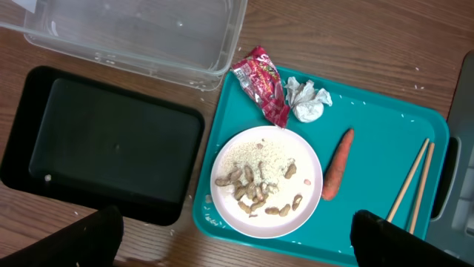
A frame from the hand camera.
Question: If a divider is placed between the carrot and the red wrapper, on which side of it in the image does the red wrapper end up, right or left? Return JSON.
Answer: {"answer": "left"}

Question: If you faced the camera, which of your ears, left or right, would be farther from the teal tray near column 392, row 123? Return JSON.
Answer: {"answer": "right"}

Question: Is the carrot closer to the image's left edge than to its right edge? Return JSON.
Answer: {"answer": "no"}

